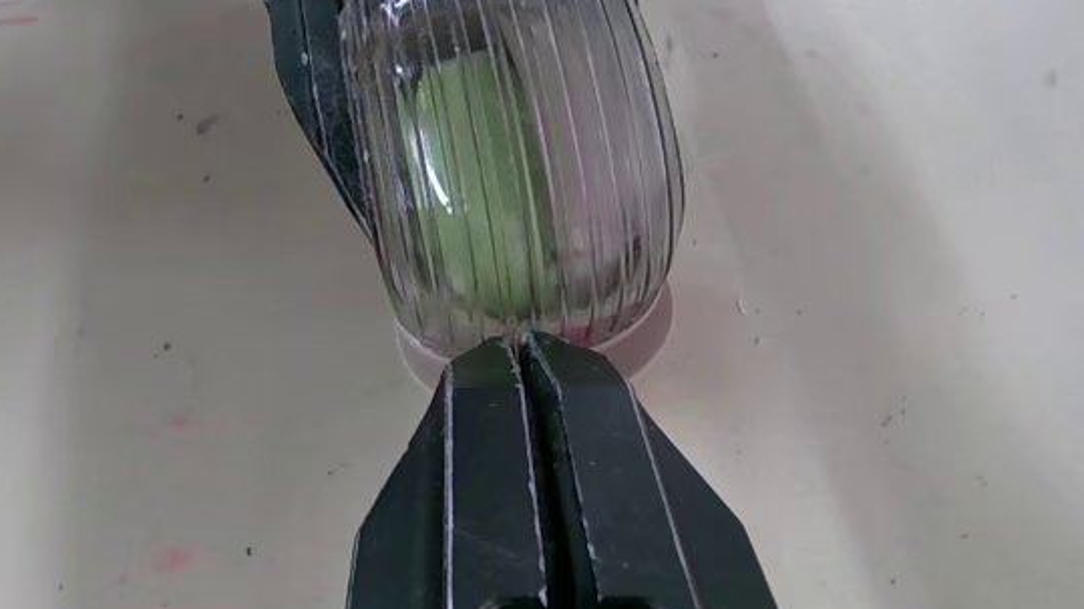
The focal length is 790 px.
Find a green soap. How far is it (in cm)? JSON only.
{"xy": [469, 165], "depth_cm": 11.1}
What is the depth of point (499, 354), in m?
0.095
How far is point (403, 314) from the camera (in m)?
0.124
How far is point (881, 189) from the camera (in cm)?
20.0
